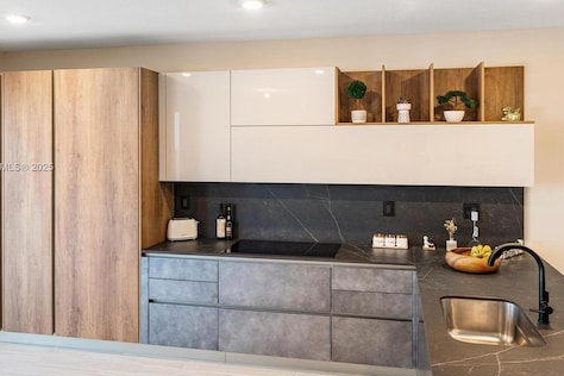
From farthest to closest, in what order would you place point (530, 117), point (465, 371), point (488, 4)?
point (530, 117), point (488, 4), point (465, 371)

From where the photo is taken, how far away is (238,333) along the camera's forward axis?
138 inches

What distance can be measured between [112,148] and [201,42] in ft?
3.68

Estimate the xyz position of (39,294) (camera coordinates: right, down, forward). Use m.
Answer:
(-1.87, 0.82, 3.80)

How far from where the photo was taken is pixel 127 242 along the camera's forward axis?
3623 millimetres

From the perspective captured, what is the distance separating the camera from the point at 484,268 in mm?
2803

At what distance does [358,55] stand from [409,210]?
1254 mm

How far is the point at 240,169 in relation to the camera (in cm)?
369

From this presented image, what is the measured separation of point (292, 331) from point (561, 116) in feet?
7.99

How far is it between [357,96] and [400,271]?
1267 mm

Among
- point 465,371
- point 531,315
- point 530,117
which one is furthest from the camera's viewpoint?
point 530,117

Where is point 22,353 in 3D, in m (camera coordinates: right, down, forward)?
(-1.99, 1.27, 3.79)

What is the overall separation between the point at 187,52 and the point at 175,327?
2178 mm

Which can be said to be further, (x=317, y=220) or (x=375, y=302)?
(x=317, y=220)

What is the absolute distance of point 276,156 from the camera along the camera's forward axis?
3.62 meters

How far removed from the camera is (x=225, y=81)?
3661 mm

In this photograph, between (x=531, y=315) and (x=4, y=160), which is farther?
(x=4, y=160)

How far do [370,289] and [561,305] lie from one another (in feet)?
4.14

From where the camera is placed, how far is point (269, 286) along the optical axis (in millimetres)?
3436

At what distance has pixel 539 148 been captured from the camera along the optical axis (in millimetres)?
3491

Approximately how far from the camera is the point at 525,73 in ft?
11.5

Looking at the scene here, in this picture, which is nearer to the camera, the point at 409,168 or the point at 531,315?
the point at 531,315

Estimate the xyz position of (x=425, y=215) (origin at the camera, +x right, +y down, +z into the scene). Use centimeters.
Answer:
(109, 21, 370)
